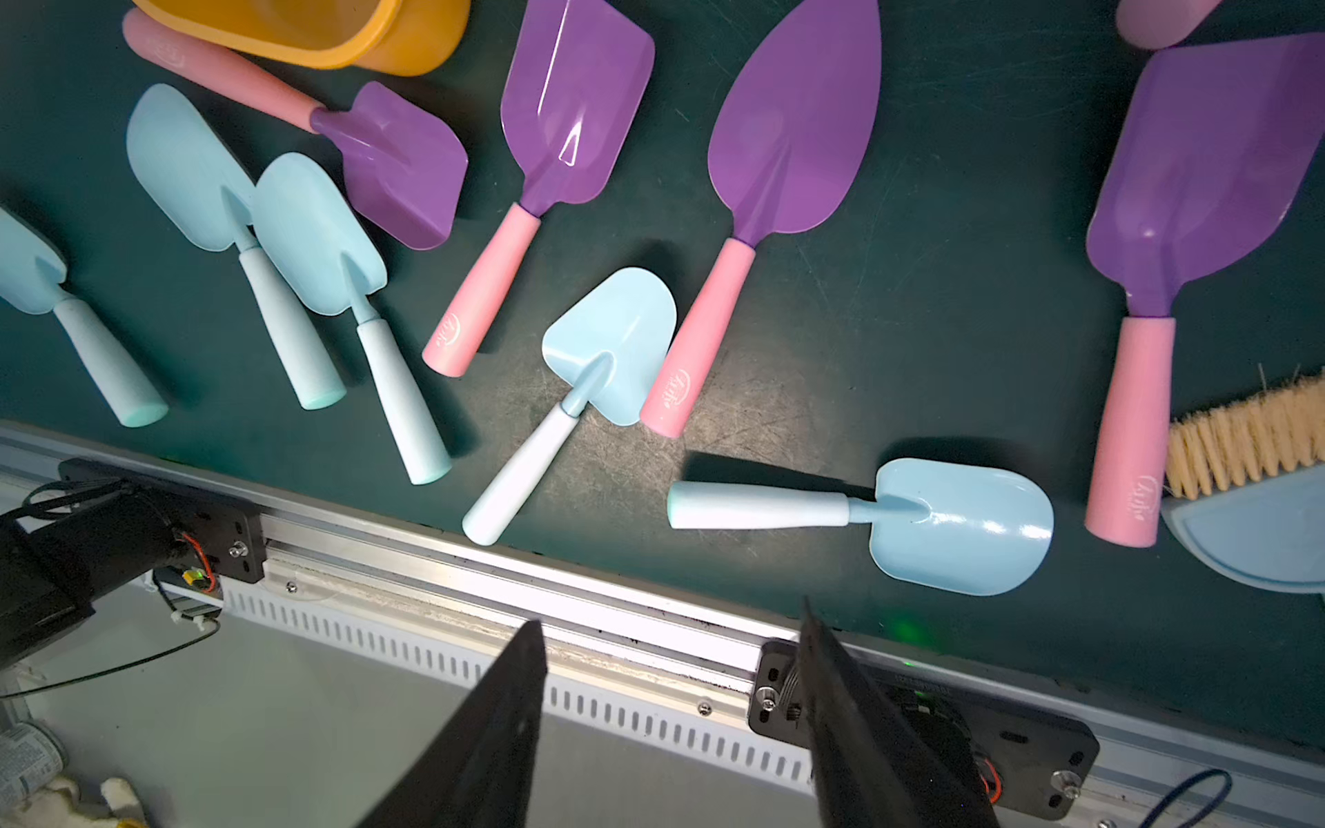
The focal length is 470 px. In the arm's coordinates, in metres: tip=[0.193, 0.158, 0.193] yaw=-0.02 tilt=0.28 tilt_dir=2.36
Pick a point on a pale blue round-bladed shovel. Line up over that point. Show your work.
Pale blue round-bladed shovel: pixel (961, 527)
Spot straight below the gripper: (732, 397)
Offset right in the image ≈ 0.125 m
Offset up in the image ≈ -0.056 m
Image right, in the arm's axes = (cos(yaw), sin(yaw)) = (cos(-0.02), sin(-0.02)) = (1.000, -0.020)
Image up, in the arm's axes = (-sin(yaw), cos(yaw)) = (0.020, 1.000)
Move = offset right * image right + offset up * image up = 0.125 * (1.000, -0.020) + (-0.056) * (0.020, 1.000) = (0.124, -0.059) m
Goal = tip + move = (0.193, 0.158) + (0.124, -0.059) = (0.317, 0.099) m
Length of the move = sqrt(0.124^2 + (-0.059)^2) = 0.137 m
Lined up to begin with (within 0.02 m)? 0.137 >= 0.02, so no
